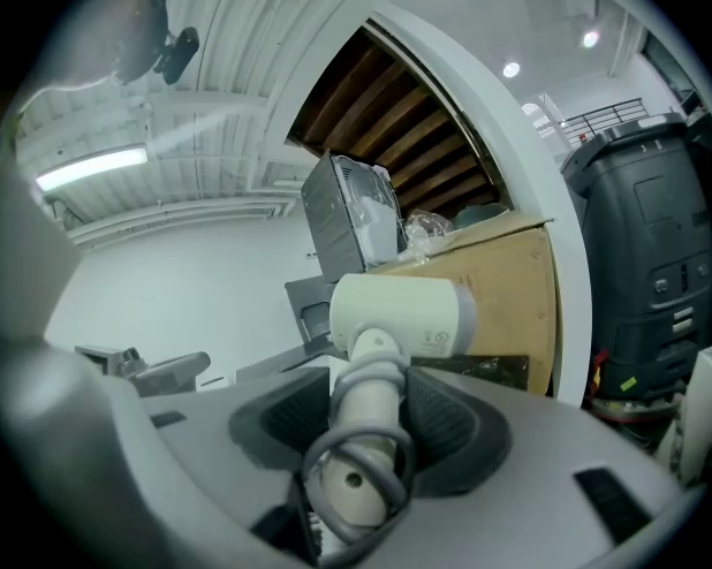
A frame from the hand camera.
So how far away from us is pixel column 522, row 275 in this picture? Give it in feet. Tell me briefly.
Approximately 0.8 feet.
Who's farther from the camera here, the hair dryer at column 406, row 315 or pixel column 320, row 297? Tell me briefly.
Pixel column 320, row 297 sits farther back.
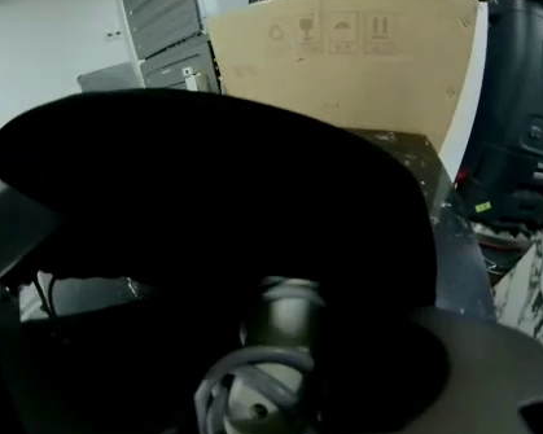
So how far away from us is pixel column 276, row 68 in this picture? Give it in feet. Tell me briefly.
Approximately 1.1 feet.
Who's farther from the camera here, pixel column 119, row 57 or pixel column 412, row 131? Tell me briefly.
Pixel column 119, row 57 sits farther back.
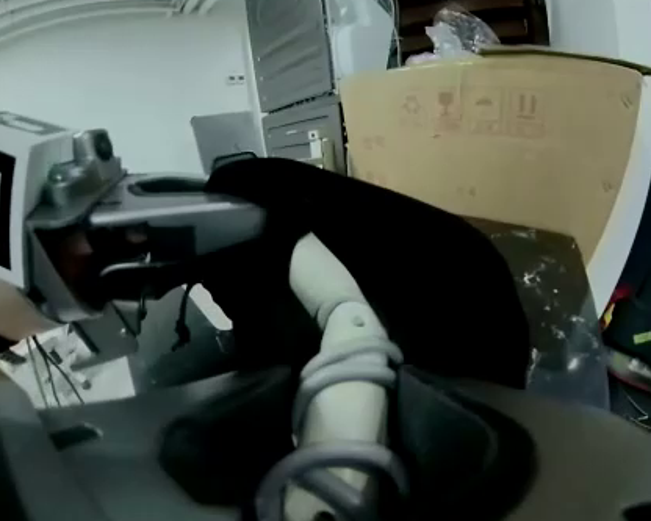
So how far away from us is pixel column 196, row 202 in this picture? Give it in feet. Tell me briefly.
Approximately 0.4 feet.
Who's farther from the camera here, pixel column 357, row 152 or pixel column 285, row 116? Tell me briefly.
Pixel column 285, row 116 sits farther back.
